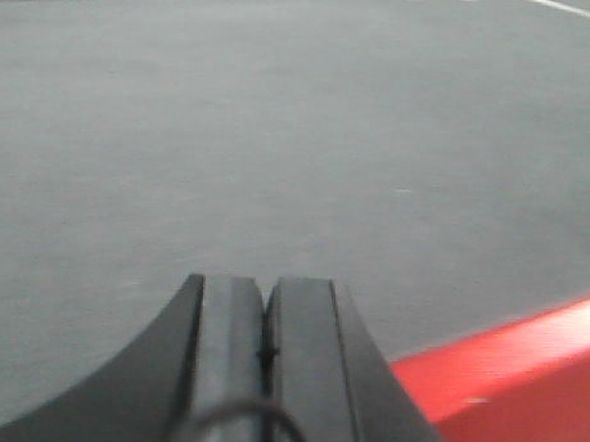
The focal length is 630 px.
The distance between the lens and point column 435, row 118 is 58.2 cm.
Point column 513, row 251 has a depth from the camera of 38.7 cm.
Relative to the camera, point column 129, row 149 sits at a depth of 48.2 cm.
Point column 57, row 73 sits 62.7 cm from the camera.
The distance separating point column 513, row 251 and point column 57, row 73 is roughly 47.1 cm.
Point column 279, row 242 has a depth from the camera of 37.7 cm.
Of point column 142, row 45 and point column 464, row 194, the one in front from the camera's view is point column 464, row 194.
